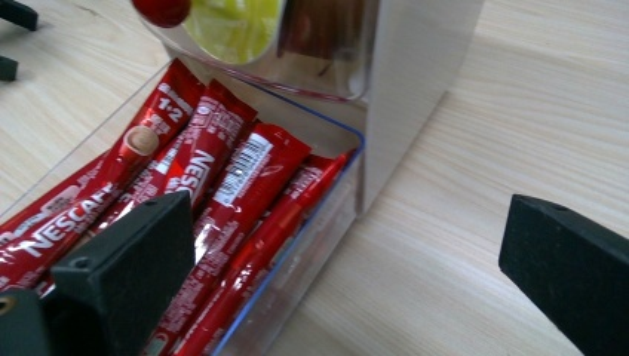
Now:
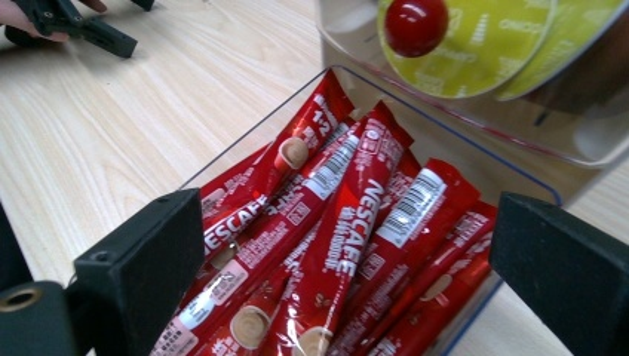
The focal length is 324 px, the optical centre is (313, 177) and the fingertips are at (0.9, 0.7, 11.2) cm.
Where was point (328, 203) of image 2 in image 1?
[164, 179]
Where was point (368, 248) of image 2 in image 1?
[202, 212]
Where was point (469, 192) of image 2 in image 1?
[300, 148]
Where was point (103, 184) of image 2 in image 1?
out of view
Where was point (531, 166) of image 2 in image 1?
[341, 117]
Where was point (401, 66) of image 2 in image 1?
[203, 42]
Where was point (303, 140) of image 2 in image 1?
[149, 127]
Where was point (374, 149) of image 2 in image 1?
[204, 122]
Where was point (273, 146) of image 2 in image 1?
[121, 137]
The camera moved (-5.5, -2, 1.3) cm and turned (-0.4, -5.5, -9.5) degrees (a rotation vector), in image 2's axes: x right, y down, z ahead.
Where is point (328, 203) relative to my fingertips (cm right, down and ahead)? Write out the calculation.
Match in image 1: (164, 179)
Lens distortion: small
Corrected for the turn = (164, 179) rotated by (0.4, 5.5, 9.5) degrees = (202, 156)
Parallax in x = 202 - 328 = -126 px
Pixels from centre = 202 - 313 = -111 px
Depth = (focal length * move right - pixels from centre * move ahead) / parallax = (324 * (-5.5) - (-111) * 1.3) / (-126) = (-1782 - (-144.3)) / (-126) = -1637.7 / (-126) = 13.0 cm
Right of the camera = (x - centre x) * depth / focal length = (328 - 313) * 13.0 / 324 = 0.6 cm
Down from the camera = (y - centre y) * depth / focal length = (203 - 177) * 13.0 / 324 = 1.0 cm
Offset = (right, down, depth) - fingertips = (0.6, 1.0, 13.0) - (0.9, 0.7, 11.2) = (-0.3, 0.3, 1.8) cm
Is that point where the fingertips would close? no
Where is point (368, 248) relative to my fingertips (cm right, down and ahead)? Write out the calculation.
Match in image 1: (202, 212)
Lens distortion: small
Corrected for the turn = (202, 212) rotated by (0.4, 5.5, 9.5) degrees = (232, 193)
Parallax in x = 232 - 368 = -136 px
Pixels from centre = 232 - 313 = -81 px
Depth = (focal length * move right - pixels from centre * move ahead) / parallax = (324 * (-5.5) - (-81) * 1.3) / (-136) = (-1782 - (-105.3)) / (-136) = -1676.7 / (-136) = 12.3 cm
Right of the camera = (x - centre x) * depth / focal length = (368 - 313) * 12.3 / 324 = 2.1 cm
Down from the camera = (y - centre y) * depth / focal length = (248 - 177) * 12.3 / 324 = 2.7 cm
Offset = (right, down, depth) - fingertips = (2.1, 2.7, 12.3) - (0.9, 0.7, 11.2) = (1.2, 2.0, 1.1) cm
Is that point where the fingertips would close? no
